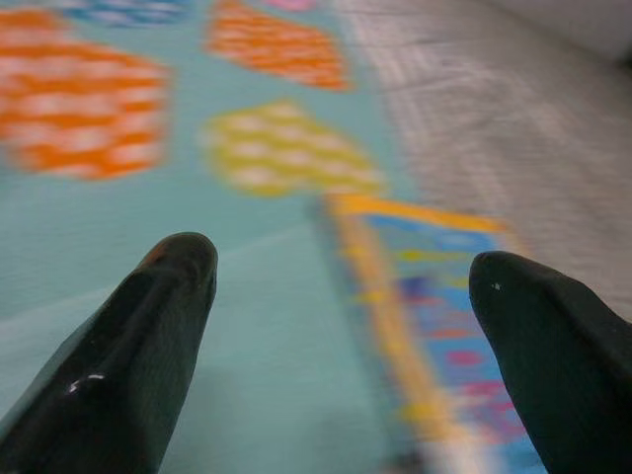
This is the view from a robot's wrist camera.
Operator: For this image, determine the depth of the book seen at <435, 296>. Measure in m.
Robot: ~0.228 m.
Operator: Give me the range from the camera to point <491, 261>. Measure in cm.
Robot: ~9.4 cm.
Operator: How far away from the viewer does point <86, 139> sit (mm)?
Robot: ~220 mm.
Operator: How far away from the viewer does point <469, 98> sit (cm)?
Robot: ~53.7 cm.
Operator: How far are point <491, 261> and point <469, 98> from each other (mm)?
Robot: ~508 mm.
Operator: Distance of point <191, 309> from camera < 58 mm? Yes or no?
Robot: No.
